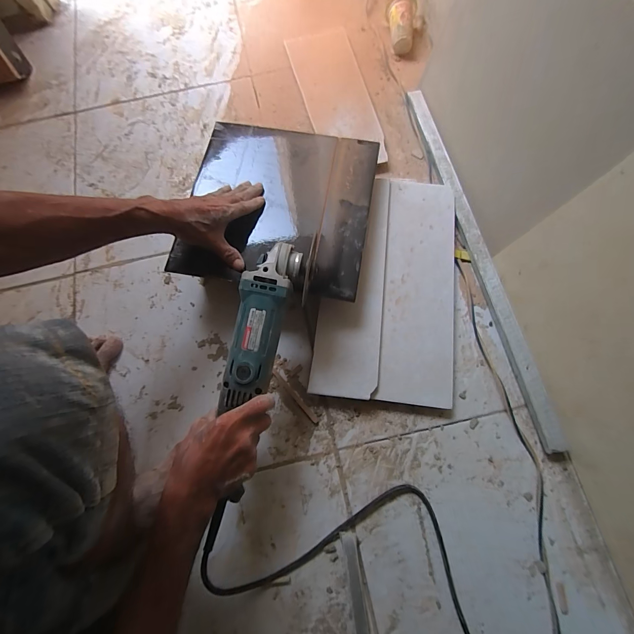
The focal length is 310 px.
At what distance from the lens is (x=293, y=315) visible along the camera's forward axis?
53.9 cm

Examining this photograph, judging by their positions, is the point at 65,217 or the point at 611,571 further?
the point at 611,571

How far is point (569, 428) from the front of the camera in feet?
1.508

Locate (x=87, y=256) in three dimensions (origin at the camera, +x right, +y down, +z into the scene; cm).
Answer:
(-43.2, -11.3, 59.1)

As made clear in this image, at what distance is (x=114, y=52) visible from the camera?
2.476ft

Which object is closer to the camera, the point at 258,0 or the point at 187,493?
the point at 187,493

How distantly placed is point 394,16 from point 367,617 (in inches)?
43.98

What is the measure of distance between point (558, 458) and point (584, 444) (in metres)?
0.046

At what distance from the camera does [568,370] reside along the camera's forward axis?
0.455m

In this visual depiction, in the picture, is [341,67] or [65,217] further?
[341,67]

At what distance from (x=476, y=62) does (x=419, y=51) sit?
0.934ft

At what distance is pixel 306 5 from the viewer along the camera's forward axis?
2.573 feet

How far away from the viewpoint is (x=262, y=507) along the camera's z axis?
0.469 metres

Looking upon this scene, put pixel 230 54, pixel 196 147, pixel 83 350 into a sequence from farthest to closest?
pixel 230 54
pixel 196 147
pixel 83 350

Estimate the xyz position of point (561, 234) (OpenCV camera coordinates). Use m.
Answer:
(0.327, -0.111, 0.419)

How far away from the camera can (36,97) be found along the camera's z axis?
73.1cm

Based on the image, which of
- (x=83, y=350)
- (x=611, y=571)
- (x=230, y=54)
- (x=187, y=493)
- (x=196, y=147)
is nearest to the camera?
(x=83, y=350)

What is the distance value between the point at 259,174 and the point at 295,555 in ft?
1.935

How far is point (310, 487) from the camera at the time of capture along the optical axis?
47.5 cm

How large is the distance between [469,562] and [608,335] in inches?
14.20

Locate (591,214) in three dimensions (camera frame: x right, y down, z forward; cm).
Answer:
(33.6, -12.6, 38.5)

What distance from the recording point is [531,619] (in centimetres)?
42.1

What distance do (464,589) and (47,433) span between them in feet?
1.784
